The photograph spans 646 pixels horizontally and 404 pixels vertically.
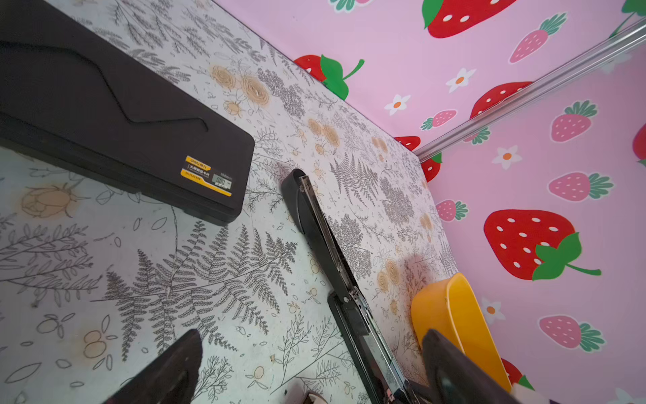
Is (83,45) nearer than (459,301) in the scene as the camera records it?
Yes

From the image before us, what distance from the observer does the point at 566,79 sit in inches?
22.06

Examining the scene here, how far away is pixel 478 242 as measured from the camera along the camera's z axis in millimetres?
654

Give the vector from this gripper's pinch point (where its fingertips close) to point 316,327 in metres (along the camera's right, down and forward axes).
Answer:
(0.003, 0.060, 0.139)

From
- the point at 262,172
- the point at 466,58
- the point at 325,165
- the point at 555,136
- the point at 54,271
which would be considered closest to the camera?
the point at 54,271

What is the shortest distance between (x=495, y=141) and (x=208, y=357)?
83.7 centimetres

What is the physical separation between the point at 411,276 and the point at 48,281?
17.61 inches

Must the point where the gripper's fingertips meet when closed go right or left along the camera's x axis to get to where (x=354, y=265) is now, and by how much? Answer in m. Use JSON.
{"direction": "right", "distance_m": 0.057}

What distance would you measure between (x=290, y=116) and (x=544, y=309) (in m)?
0.728

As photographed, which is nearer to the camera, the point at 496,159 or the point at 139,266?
the point at 139,266

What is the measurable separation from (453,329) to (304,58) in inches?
18.96

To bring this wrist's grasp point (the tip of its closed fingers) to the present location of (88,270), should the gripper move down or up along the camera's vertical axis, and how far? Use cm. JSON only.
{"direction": "up", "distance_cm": 1.8}

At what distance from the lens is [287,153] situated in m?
0.294

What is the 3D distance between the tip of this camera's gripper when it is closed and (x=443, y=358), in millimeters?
49

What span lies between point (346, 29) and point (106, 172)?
416 millimetres

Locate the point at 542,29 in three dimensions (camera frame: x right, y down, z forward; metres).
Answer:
(0.470, -0.349, 0.464)

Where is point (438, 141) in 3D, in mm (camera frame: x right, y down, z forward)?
(415, -218, 747)

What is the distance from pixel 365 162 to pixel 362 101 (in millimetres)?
183

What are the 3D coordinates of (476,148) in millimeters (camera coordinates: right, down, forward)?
(500, -180, 690)

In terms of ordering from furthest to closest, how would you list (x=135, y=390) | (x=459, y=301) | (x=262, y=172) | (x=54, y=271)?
(x=459, y=301), (x=262, y=172), (x=54, y=271), (x=135, y=390)

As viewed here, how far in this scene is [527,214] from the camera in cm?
58.8

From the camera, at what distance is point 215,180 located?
0.595 feet

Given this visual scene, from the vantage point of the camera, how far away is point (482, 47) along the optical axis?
47.8 centimetres

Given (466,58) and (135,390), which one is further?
(466,58)

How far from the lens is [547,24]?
17.95 inches

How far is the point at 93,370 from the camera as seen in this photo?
122 mm

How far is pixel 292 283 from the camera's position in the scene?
0.760 ft
